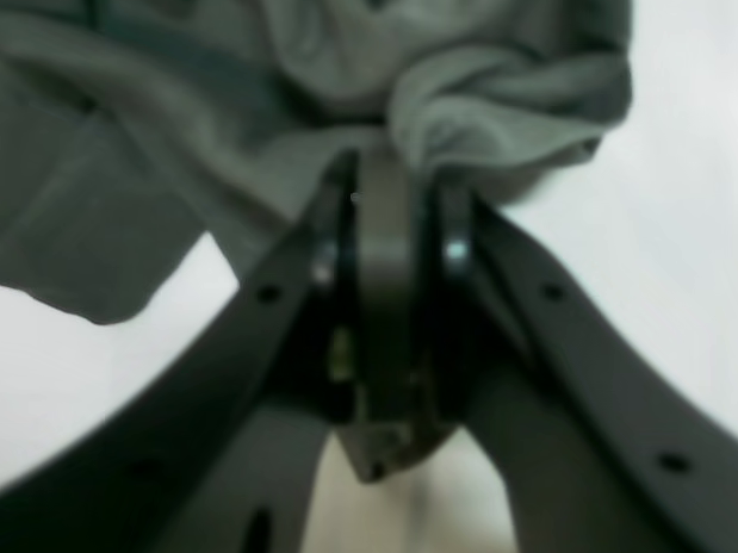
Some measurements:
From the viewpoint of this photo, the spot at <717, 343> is 17 centimetres away.
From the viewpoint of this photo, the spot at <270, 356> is 7 centimetres away.
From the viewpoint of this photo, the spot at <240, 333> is 8 centimetres away.
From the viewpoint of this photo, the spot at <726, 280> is 17 centimetres away.
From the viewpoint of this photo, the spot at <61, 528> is 5 centimetres away.
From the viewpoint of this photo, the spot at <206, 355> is 8 centimetres away.
